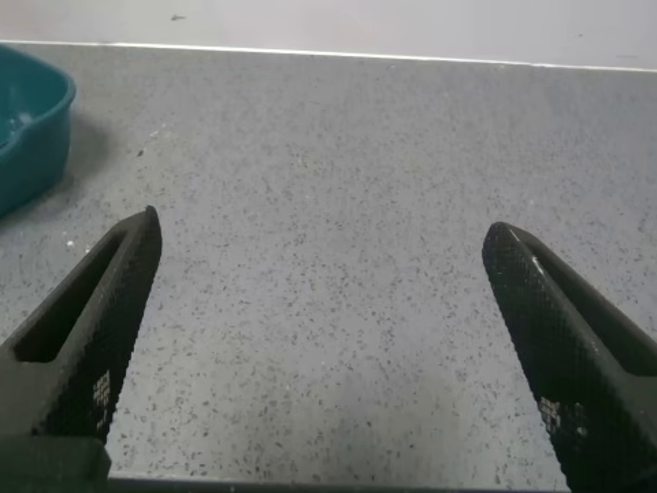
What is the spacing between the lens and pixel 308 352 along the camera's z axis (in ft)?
0.968

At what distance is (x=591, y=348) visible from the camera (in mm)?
81

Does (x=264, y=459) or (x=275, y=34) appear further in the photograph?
(x=275, y=34)

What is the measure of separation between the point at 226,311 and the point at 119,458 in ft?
0.372

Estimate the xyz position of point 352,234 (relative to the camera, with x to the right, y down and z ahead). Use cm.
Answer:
(1.9, -1.0, 37.9)

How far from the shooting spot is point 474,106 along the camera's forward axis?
561 mm

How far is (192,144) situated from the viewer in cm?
45.0

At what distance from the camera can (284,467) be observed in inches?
9.53

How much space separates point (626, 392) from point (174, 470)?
229mm

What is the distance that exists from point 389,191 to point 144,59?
39.8 centimetres

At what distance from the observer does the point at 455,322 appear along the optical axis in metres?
0.327

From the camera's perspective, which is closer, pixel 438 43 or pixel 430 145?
pixel 430 145

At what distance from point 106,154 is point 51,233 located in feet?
0.380

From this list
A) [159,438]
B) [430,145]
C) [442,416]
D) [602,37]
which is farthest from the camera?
[602,37]

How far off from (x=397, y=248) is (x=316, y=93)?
0.885 ft

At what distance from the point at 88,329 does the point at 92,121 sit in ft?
1.550

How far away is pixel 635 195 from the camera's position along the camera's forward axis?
18.03 inches

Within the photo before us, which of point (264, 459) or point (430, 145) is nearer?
point (264, 459)

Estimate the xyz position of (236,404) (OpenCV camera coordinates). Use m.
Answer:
(-0.056, 0.096, 0.264)

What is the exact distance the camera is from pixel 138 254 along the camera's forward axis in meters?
0.096

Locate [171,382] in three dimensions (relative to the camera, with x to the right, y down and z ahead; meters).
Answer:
(-0.098, 0.085, 0.268)

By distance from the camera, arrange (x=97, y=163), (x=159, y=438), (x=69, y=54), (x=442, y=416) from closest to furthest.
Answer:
(x=159, y=438), (x=442, y=416), (x=97, y=163), (x=69, y=54)

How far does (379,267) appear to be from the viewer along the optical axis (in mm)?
356
